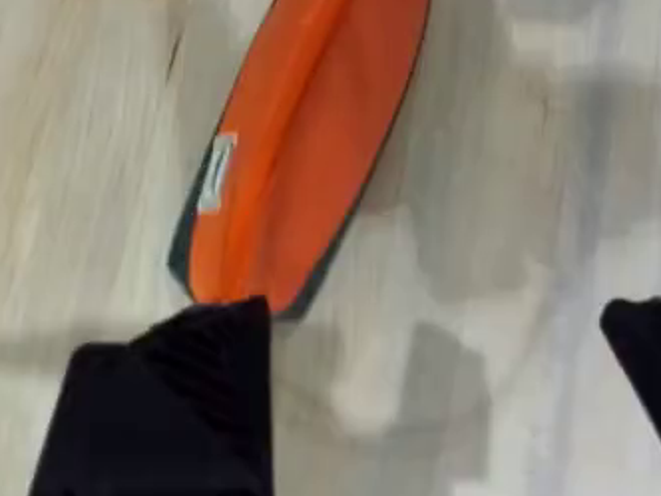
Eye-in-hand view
<question>Is the gap between the camera and the spot at [178, 20] smaller than 95cm?
1) No 2) Yes</question>
<answer>2</answer>
<question>dist the spot at [178, 20] to the spot at [590, 419]?
1) 52cm 2) 31cm 3) 89cm 4) 18cm</question>
<answer>2</answer>
<question>distance camera the spot at [572, 52]
1) 44cm 2) 68cm</question>
<answer>1</answer>
<question>Using depth, how far is the spot at [572, 52] from the spot at [602, 299]?
1) 23cm 2) 14cm</question>
<answer>2</answer>
<question>How far is the spot at [454, 287] from where the picture was taken?
1) 15cm 2) 24cm 3) 39cm</question>
<answer>3</answer>
<question>how far is it the spot at [562, 104] to the spot at [78, 58]
1) 7cm 2) 53cm 3) 27cm 4) 14cm</question>
<answer>3</answer>
